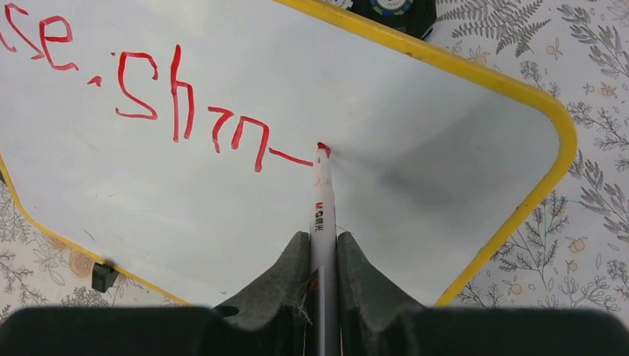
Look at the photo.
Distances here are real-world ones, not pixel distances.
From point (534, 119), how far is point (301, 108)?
~0.095 m
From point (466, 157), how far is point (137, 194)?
~0.214 m
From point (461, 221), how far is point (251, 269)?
~0.150 m
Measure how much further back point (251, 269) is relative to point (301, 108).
~0.088 m
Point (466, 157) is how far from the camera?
~0.155 m
